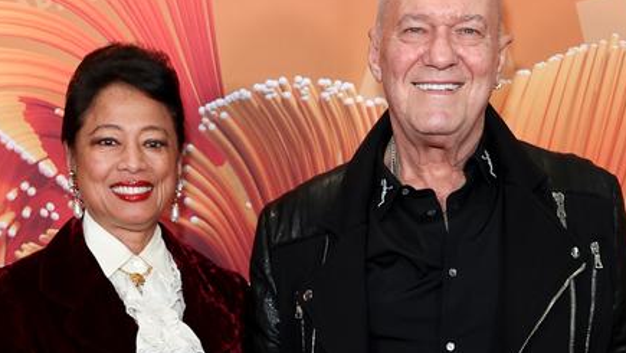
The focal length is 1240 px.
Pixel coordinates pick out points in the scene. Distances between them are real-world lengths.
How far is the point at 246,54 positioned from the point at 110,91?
2.18ft

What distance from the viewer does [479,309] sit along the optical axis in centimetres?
225

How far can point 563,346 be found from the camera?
226 centimetres

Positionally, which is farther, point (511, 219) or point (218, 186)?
point (218, 186)

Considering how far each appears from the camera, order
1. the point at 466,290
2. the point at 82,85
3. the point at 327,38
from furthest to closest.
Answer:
the point at 327,38 > the point at 82,85 > the point at 466,290

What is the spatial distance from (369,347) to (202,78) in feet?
3.96

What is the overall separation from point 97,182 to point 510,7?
1.14 m

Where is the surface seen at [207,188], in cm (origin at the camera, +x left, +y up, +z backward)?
(28, -3, -326)

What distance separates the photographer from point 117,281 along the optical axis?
262cm

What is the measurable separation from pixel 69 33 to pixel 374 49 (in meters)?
1.12

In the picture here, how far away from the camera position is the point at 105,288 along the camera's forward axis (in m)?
2.58

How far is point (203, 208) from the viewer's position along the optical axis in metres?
3.27

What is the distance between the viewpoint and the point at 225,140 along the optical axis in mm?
3250

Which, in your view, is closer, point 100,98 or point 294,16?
point 100,98

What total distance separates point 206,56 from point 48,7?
441 millimetres

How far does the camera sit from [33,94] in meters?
3.27

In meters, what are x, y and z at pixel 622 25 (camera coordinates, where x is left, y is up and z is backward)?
(-0.75, 0.37, -3.00)

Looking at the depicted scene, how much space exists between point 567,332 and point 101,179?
1.01 m

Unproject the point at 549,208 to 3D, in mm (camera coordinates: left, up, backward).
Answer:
(-446, -60, -2341)

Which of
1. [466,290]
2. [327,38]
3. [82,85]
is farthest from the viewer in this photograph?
[327,38]

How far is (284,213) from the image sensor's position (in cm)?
255

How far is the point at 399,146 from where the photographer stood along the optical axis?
247 cm

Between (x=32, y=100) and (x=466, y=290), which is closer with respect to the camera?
(x=466, y=290)
